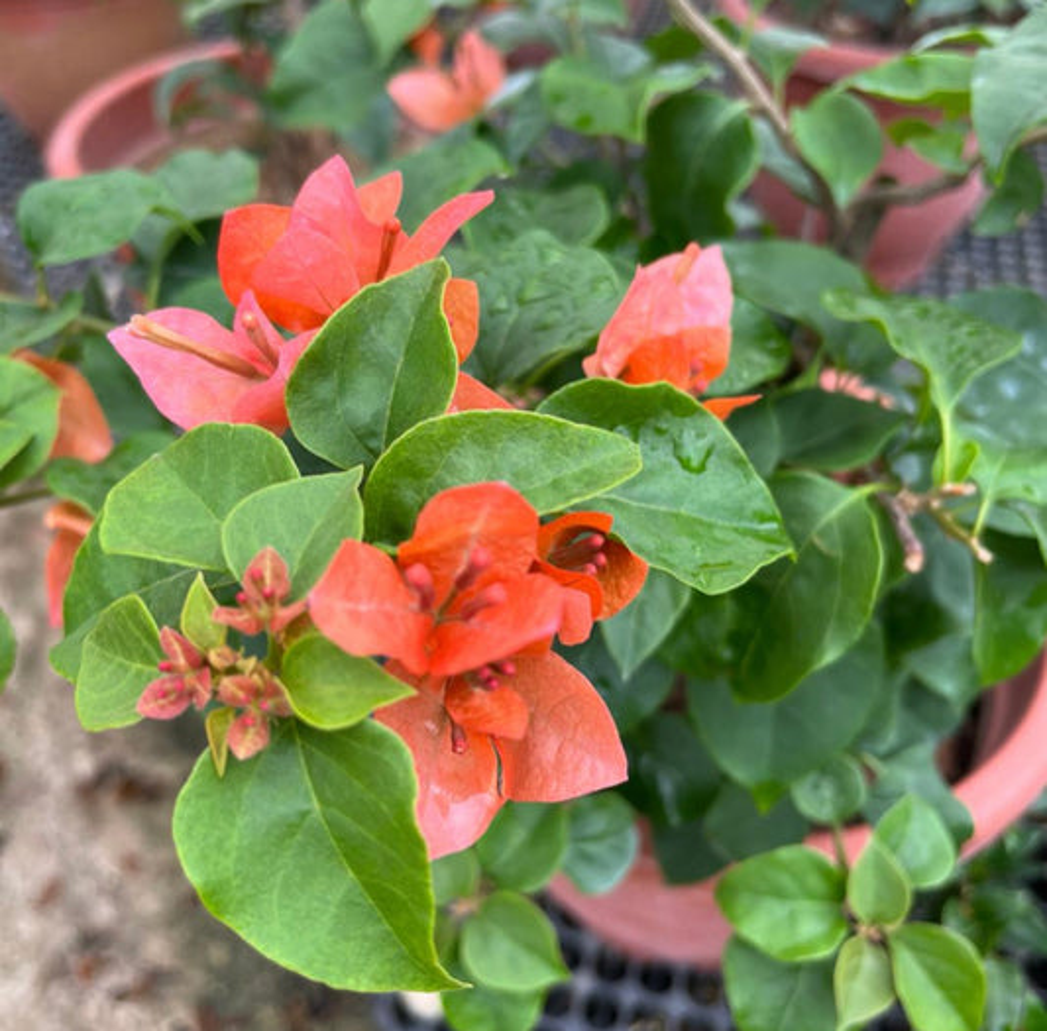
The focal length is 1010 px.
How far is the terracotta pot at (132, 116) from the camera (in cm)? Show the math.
Edge pixels: (45, 166), (240, 54)
Real size ≈ 24.2 cm
Size in the image = √((240 - 45)² + (166 - 54)²) = 225 px
Distance = focal length × real size / size in the image = 1010 × 24.2 / 225 = 108.6 cm
